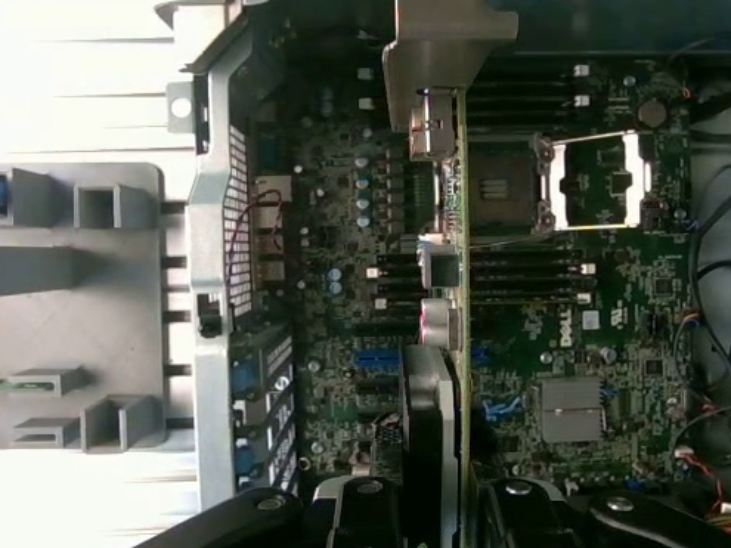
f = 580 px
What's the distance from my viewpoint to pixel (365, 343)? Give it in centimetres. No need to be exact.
I'd estimate 41 centimetres.

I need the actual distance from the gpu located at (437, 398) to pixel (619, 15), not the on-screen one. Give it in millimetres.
It's about 295 millimetres.

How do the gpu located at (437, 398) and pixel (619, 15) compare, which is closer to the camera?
The gpu located at (437, 398) is nearer the lens.

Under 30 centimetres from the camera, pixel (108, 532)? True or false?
False.

